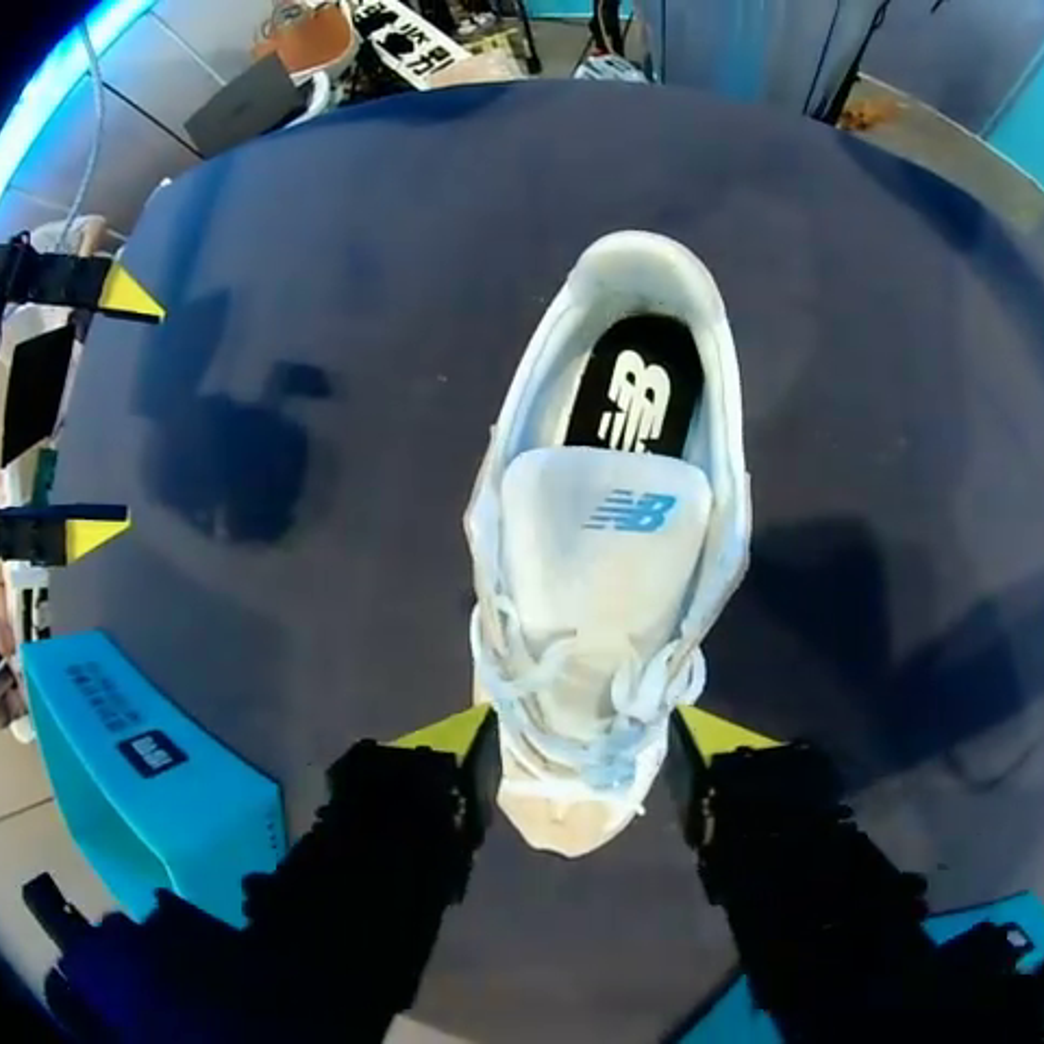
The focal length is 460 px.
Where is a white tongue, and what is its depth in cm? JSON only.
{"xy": [601, 523], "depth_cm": 15.1}
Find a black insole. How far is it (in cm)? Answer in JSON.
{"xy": [640, 381], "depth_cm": 19.8}
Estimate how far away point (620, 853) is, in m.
0.24
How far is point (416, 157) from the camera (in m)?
0.27
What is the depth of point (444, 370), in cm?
25.9
